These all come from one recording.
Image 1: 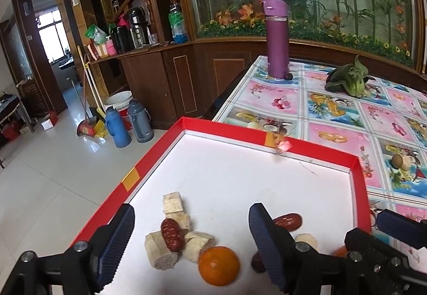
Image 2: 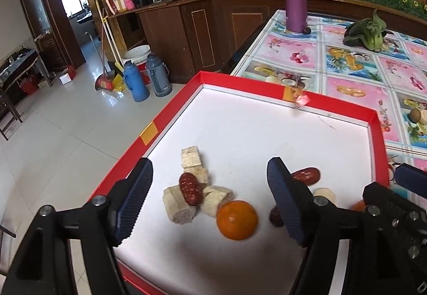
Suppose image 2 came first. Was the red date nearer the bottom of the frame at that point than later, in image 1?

No

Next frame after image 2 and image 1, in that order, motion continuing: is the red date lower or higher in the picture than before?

Lower

